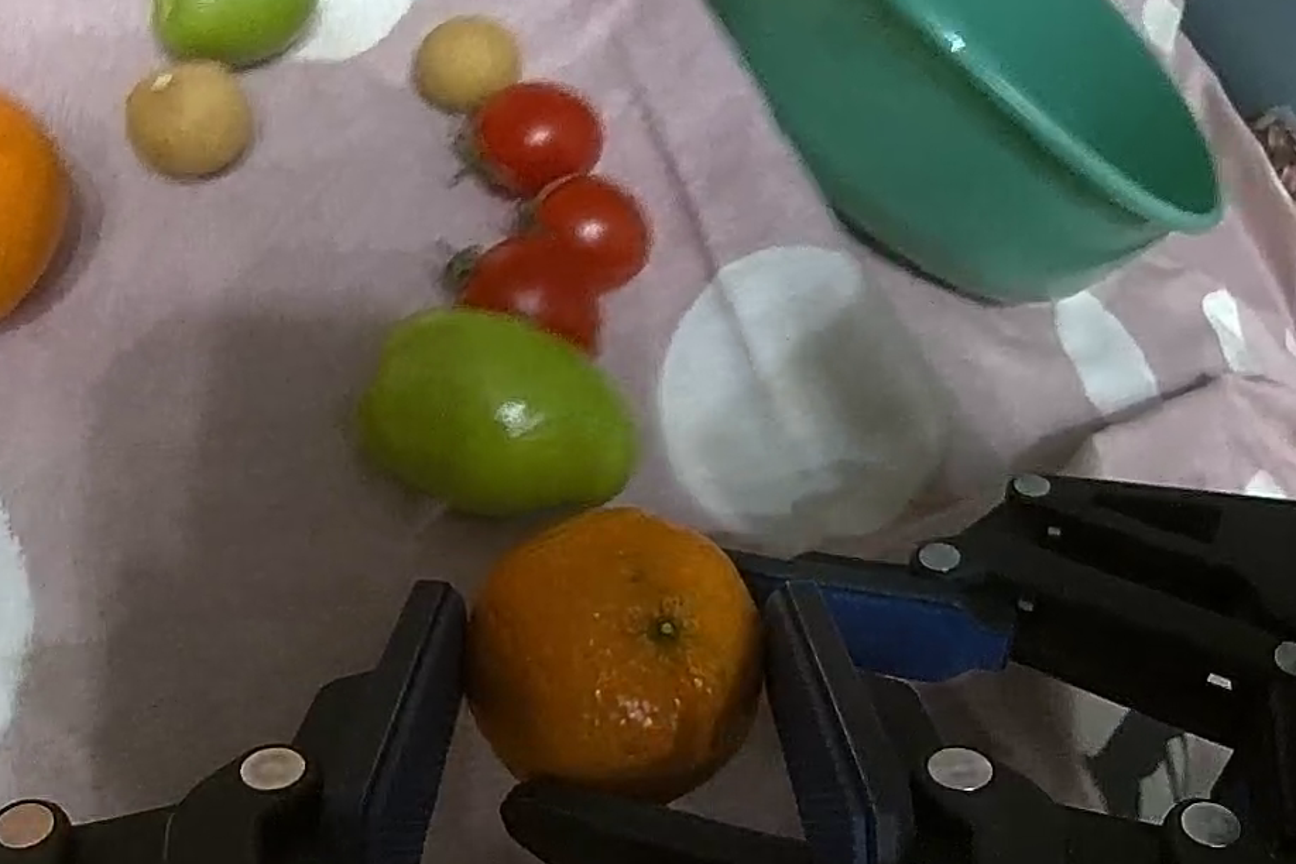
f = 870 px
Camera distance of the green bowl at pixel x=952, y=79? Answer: It's roughly 19.5 cm from the lens.
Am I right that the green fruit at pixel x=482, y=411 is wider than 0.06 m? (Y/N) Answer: N
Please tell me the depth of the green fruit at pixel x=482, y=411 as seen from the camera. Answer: Roughly 14.4 cm.
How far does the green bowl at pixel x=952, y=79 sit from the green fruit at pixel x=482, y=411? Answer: ~14.1 cm
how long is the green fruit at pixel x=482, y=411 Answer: close to 4.9 cm
